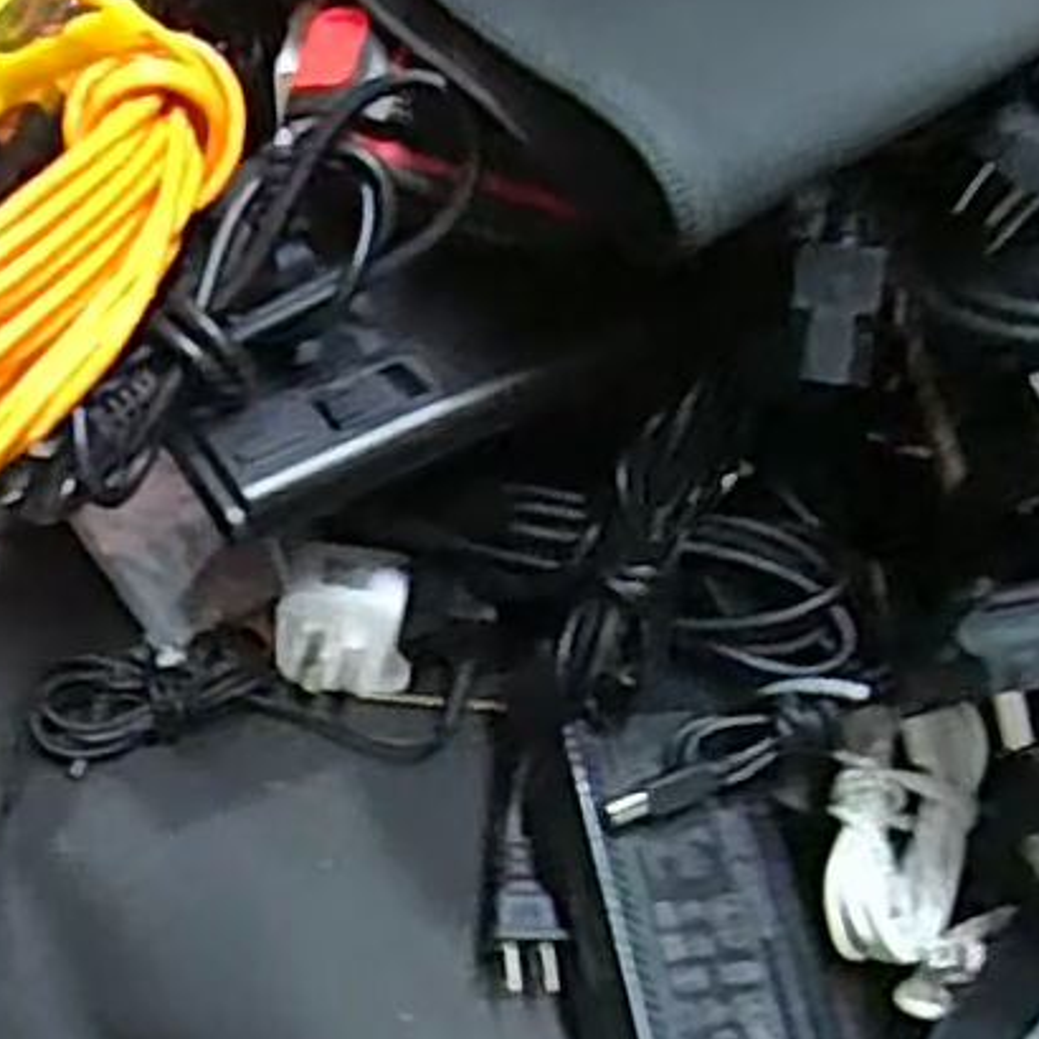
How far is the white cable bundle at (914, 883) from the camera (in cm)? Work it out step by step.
Edge pixels: (916, 713), (928, 1024)
True size ≈ 9.8 cm
Size in the image = √((928 - 916)² + (1024 - 713)²) = 311 px
Focal length ≈ 1610 px
Depth = focal length × true size / size in the image = 1610 × 9.8 / 311 = 50.7 cm
